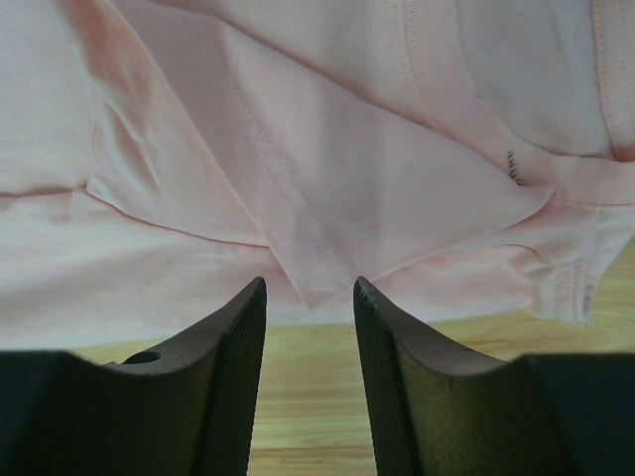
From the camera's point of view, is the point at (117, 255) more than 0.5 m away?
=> nope
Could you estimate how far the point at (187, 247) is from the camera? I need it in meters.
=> I'd say 0.194 m.
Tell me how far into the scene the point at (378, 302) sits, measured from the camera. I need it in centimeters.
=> Looks like 11.2 cm.
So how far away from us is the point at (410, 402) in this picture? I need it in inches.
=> Its depth is about 2.5 in.
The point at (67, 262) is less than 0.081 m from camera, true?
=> nope
